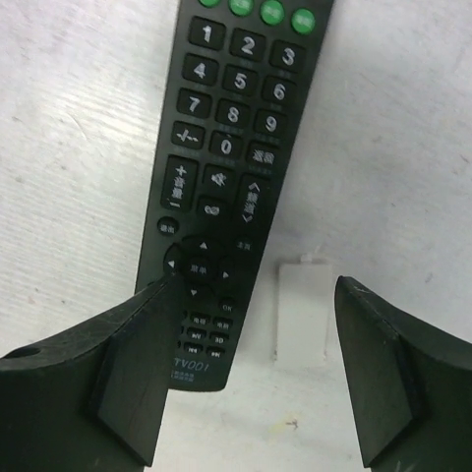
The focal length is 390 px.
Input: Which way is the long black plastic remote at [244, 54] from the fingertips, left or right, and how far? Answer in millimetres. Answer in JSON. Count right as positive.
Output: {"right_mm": -4}
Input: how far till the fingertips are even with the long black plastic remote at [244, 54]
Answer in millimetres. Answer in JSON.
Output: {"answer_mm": 40}
